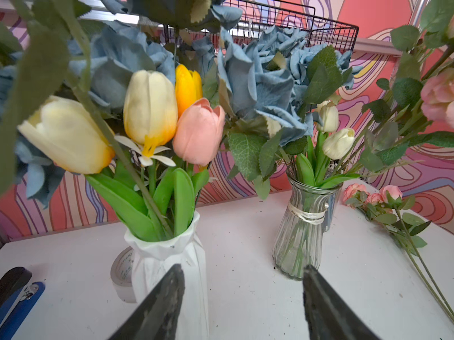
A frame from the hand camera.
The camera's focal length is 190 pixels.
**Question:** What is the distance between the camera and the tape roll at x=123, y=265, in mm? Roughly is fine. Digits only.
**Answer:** 372

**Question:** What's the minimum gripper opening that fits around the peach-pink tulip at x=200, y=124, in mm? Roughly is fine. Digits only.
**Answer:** 32

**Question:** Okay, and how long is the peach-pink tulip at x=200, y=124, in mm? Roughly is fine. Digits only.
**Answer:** 45

